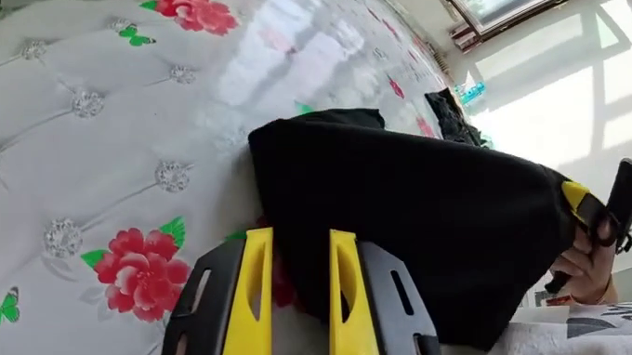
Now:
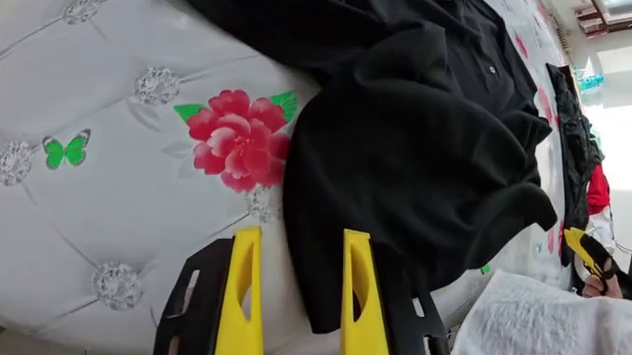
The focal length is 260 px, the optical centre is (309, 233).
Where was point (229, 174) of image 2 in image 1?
[139, 308]
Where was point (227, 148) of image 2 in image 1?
[132, 285]
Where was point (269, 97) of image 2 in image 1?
[160, 228]
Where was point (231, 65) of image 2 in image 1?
[123, 205]
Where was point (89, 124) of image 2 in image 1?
[15, 281]
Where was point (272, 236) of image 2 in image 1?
hidden
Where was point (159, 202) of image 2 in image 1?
[89, 344]
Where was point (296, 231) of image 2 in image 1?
hidden
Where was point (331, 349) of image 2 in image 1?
out of view
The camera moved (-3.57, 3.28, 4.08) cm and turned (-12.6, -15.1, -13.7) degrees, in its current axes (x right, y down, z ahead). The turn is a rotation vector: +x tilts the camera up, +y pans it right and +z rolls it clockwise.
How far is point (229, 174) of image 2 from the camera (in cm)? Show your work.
Same point in image 1: (139, 308)
Lens distortion: too large to triangulate
Depth by eye ≈ 18.9 cm
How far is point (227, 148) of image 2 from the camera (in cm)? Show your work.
Same point in image 1: (132, 285)
Lens distortion: too large to triangulate
Depth by eye ≈ 18.9 cm
